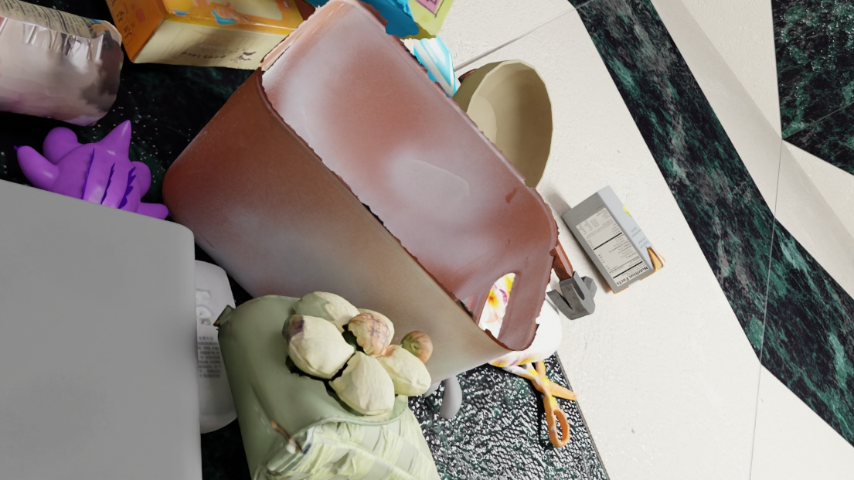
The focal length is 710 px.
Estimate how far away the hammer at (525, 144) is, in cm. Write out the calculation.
Edge pixels: (481, 67), (595, 308)
Physical size across the view ≈ 29.4 cm
Size in the image = sqrt((595 - 481)^2 + (308 - 67)^2) = 267 px
Distance from the camera = focal length * physical size / size in the image = 710 * 29.4 / 267 = 78.2 cm
